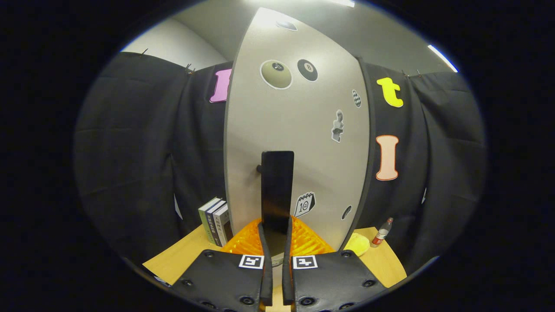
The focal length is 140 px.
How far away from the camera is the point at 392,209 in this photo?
0.243m

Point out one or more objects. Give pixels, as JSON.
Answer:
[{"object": "red label", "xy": [382, 232]}, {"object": "long black upright handle", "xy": [277, 181]}, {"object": "wooden tabletop", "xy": [173, 260]}, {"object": "shoe cabinet door", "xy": [303, 143]}]
